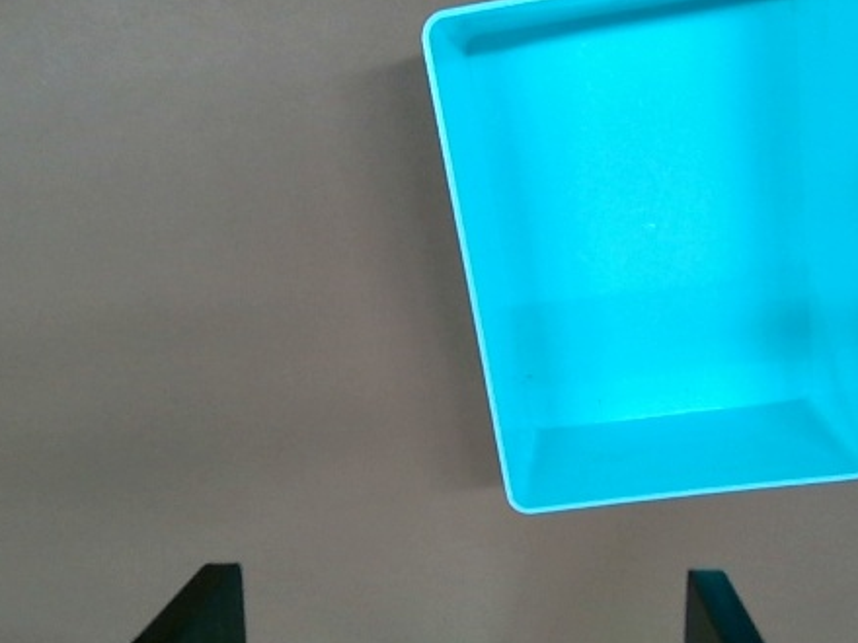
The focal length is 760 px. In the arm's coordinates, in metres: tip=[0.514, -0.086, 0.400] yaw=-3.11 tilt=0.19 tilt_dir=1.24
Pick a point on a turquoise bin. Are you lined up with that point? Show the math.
Turquoise bin: at (658, 135)
Going straight down, the gripper lands at: (539, 230)
Error right in the image ≈ 0.082 m
Error up in the image ≈ 0.067 m
Image right, in the arm's axes = (cos(yaw), sin(yaw)) = (cos(-3.11), sin(-3.11)) = (-1.000, -0.032)
Image up, in the arm's axes = (-sin(yaw), cos(yaw)) = (0.032, -1.000)
Move = error right × image right + error up × image up = 0.082 × (-1.000, -0.032) + 0.067 × (0.032, -1.000) = (-0.080, -0.070) m
Goal = tip + move = (0.514, -0.086) + (-0.080, -0.070) = (0.434, -0.156) m
Distance to move = √((-0.080)² + (-0.070)²) = 0.106 m
Lined up (within 0.02 m)? 0.106 ≥ 0.02, so no
